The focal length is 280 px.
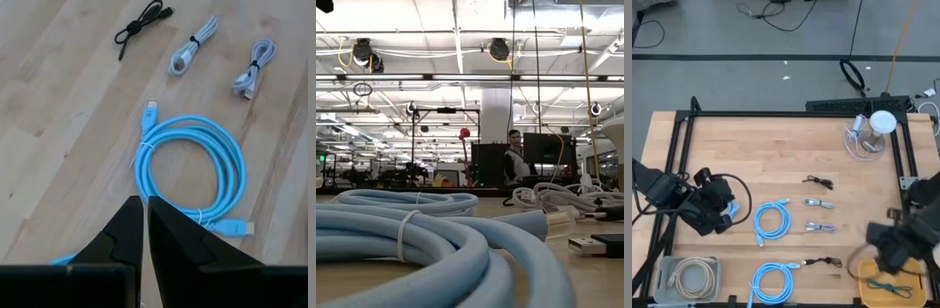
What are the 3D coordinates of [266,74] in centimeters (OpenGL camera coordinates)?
(15.5, 11.1, -41.2)

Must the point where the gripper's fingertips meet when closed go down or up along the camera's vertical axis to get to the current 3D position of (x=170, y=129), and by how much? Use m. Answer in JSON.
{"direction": "up", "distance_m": 0.051}

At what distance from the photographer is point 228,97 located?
0.396 m

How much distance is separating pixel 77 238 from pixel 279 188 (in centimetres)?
25.0

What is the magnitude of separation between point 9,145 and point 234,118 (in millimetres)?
302

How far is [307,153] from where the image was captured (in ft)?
1.231

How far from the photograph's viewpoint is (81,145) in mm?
357

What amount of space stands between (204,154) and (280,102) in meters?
0.130

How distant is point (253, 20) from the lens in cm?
44.3

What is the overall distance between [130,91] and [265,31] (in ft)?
0.739

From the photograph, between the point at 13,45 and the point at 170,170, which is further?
the point at 13,45

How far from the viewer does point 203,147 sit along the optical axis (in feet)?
1.196

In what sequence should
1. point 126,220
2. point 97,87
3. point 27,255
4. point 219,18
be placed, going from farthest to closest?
1. point 219,18
2. point 97,87
3. point 27,255
4. point 126,220

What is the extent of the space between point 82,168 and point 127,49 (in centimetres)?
19.4

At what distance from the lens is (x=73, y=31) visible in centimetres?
42.0

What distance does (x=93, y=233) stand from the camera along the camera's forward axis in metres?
0.321

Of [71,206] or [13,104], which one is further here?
[13,104]

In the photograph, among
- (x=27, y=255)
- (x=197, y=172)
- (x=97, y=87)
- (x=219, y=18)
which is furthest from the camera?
(x=219, y=18)

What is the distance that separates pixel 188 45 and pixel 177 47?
0.022 metres

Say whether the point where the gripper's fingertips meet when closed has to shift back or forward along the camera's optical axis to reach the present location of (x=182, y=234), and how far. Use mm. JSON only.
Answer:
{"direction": "back", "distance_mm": 36}

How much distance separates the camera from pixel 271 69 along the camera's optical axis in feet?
1.364

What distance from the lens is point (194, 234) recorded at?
0.074m

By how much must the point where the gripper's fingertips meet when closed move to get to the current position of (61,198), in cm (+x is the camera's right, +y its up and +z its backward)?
(-11.0, -3.5, -22.1)

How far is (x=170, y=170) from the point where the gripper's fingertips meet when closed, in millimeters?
246

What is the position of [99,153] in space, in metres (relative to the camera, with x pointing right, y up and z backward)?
(-0.071, 0.000, -0.355)

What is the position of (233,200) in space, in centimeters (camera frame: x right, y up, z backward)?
(9.0, -5.4, -33.6)

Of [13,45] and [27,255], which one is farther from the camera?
[13,45]
